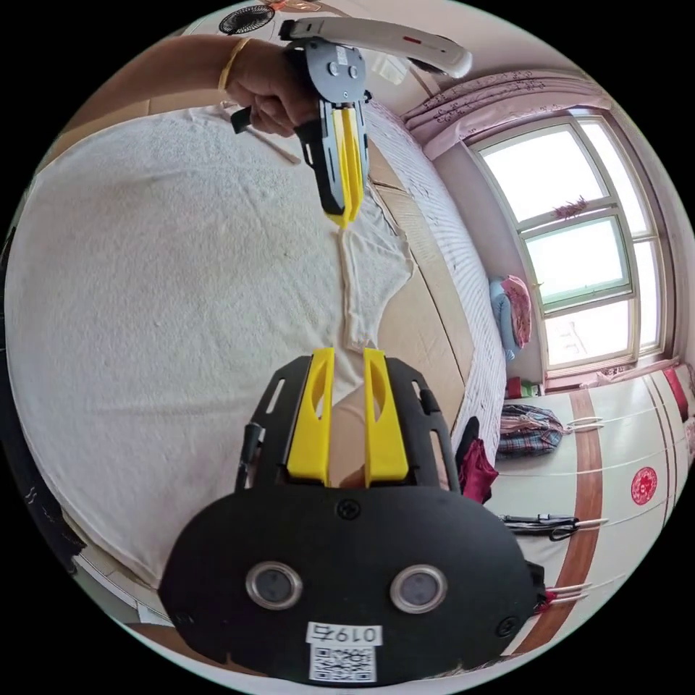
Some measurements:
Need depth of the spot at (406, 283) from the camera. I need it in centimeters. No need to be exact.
About 59 cm.
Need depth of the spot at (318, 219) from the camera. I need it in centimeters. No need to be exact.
About 37 cm.
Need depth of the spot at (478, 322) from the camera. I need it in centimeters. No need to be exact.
About 133 cm.
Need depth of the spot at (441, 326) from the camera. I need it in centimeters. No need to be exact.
About 73 cm.
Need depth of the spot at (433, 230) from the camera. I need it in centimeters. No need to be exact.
About 103 cm.
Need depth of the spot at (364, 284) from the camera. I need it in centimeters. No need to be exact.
About 43 cm.
